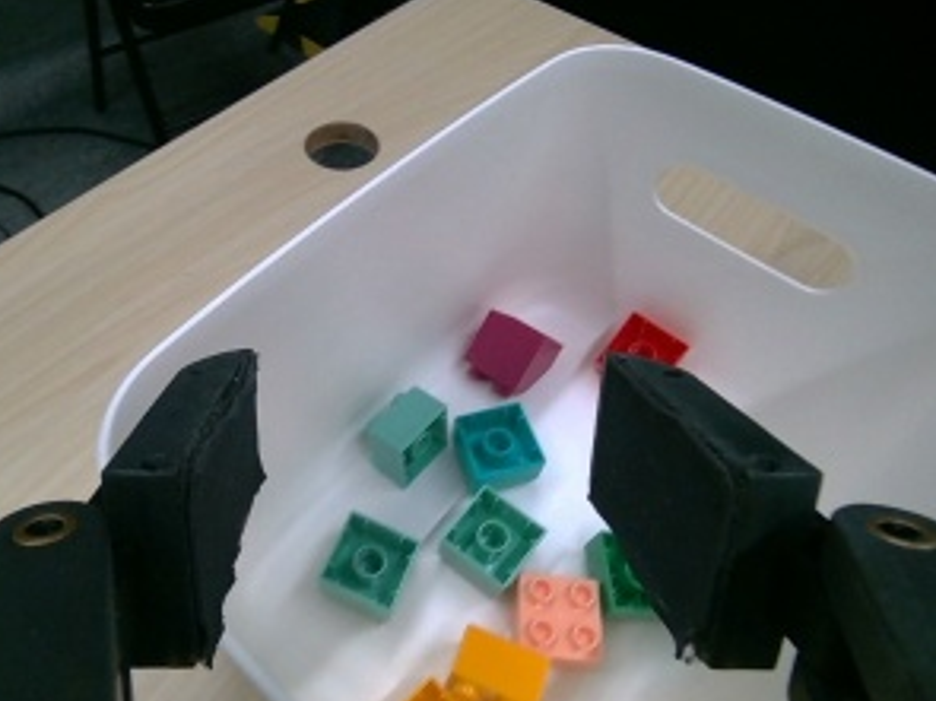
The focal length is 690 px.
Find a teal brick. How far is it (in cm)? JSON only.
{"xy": [496, 537], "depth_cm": 28.5}
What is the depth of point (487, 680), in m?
0.24
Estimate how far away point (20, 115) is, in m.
1.45
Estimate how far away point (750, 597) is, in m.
0.07
